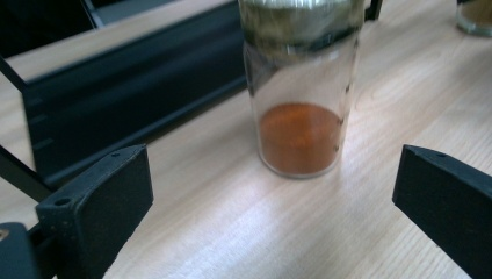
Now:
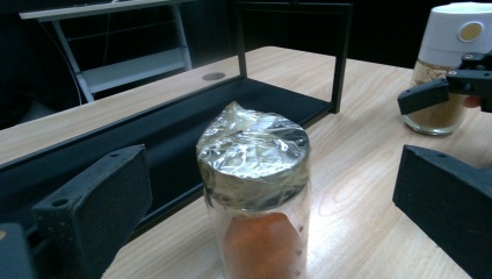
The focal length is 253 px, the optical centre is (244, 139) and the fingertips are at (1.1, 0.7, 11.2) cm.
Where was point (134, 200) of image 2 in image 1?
[173, 96]
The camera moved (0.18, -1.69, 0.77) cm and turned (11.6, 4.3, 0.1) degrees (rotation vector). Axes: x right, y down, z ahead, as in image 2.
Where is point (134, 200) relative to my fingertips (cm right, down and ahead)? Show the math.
Match in image 1: (173, 96)
Lens distortion: small
Without the rotation = (173, 96) rotated by (-11.6, -4.3, -0.1) degrees = (153, 147)
Disparity in y = 147 - 200 = -53 px
Pixels from centre = 147 - 139 = 8 px
Depth = (focal length × move down - pixels from centre × move ahead) / disparity = (253 × (-1.69) - 8 × 0.77) / (-53) = (-427.57 - 6.16) / (-53) = -433.73 / (-53) = 8.2 cm
Right of the camera = (x - centre x) × depth / focal length = (134 - 244) × 8.2 / 253 = -3.6 cm
Down from the camera = (y - centre y) × depth / focal length = (200 - 139) × 8.2 / 253 = 2.0 cm
Offset = (right, down, depth) - fingertips = (-3.6, 2.0, 8.2) - (1.1, 0.7, 11.2) = (-4.7, 1.3, -3.0) cm
Would closing now pinch that exact spot? maybe
